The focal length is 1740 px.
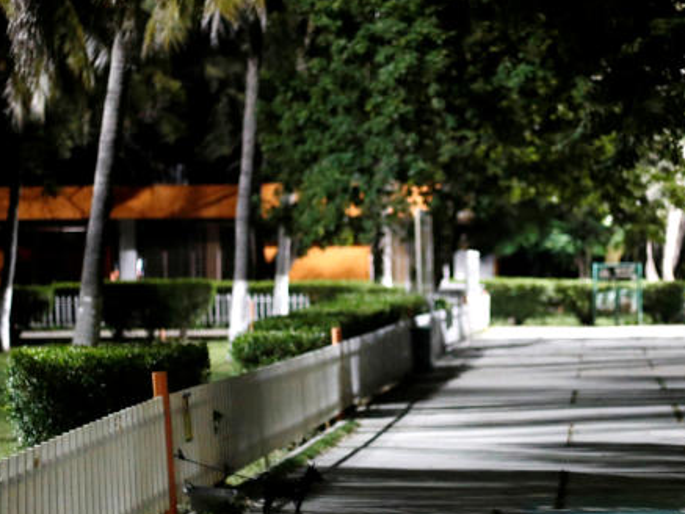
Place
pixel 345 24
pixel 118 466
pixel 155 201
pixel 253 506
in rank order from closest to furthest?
pixel 118 466 → pixel 253 506 → pixel 345 24 → pixel 155 201

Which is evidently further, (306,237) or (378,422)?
(306,237)

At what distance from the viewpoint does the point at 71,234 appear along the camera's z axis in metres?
60.3

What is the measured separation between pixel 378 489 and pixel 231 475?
131 centimetres

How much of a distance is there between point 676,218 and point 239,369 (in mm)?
36091

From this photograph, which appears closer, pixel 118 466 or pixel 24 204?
pixel 118 466

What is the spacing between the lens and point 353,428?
20.7 meters

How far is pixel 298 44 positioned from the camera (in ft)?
128

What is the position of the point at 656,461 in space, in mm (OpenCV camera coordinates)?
(2999, 1963, 16534)

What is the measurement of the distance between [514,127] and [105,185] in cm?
945

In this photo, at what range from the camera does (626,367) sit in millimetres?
31619

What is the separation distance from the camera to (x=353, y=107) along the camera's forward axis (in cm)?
3137

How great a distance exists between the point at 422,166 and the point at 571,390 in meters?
6.24

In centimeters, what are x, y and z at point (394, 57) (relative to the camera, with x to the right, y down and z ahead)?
(87, -336, 2940)

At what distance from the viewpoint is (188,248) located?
58638 mm

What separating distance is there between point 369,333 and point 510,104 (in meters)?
6.35

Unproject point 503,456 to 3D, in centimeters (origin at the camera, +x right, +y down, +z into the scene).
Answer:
(159, 197, 1713)

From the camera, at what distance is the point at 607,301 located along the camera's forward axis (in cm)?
5374

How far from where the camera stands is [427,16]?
29.2 m

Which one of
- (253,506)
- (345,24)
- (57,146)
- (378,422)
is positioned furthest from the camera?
(57,146)

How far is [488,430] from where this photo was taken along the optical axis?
20116 millimetres

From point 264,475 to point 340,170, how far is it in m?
16.6

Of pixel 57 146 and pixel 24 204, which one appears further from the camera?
pixel 24 204
